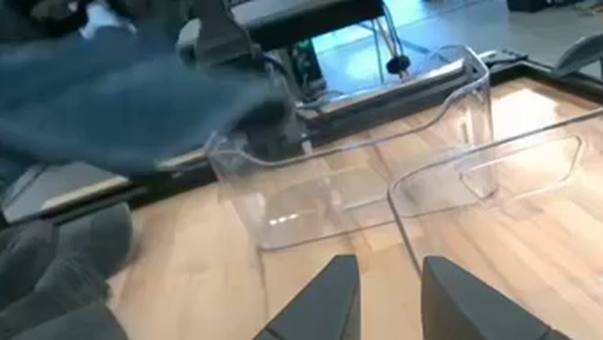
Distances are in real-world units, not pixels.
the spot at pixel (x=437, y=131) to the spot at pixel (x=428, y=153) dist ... 6 cm
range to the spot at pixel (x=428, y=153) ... 62 cm
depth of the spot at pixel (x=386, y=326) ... 38 cm
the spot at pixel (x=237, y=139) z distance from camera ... 46 cm
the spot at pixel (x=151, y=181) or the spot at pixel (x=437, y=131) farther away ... The spot at pixel (x=151, y=181)
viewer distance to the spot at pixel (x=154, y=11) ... 40 cm
